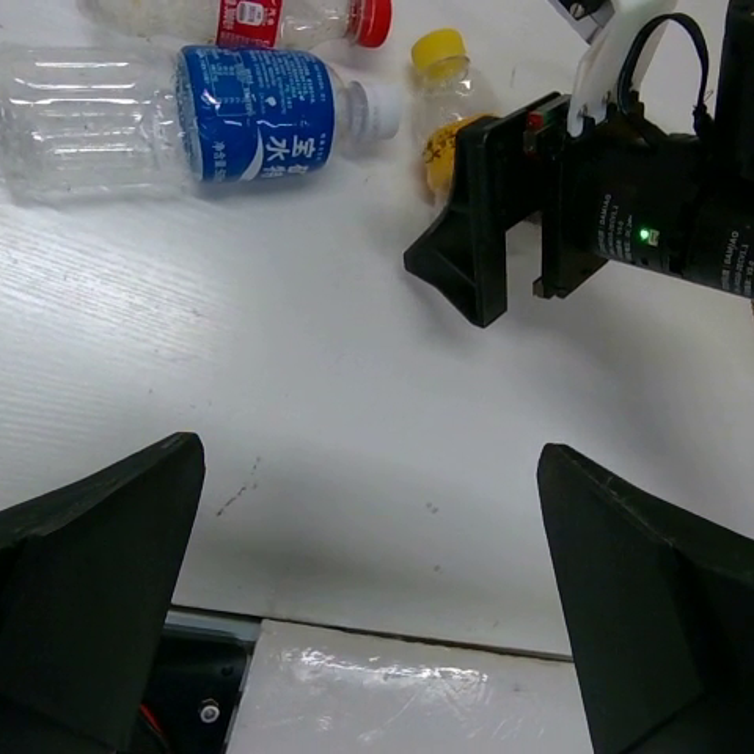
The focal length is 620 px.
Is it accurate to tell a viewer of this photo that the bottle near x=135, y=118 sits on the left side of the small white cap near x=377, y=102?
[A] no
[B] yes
B
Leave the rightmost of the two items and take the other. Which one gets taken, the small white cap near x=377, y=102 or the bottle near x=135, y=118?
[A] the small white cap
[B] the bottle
B
